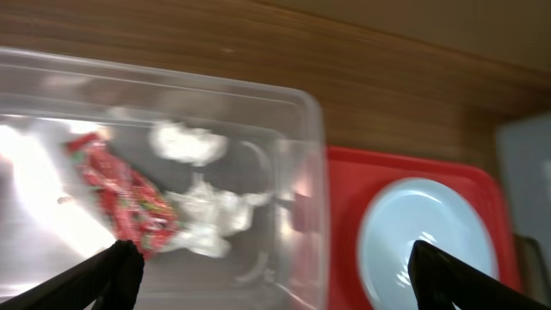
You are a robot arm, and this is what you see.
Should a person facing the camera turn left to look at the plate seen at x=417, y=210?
Yes
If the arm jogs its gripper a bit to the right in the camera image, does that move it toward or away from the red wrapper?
Away from
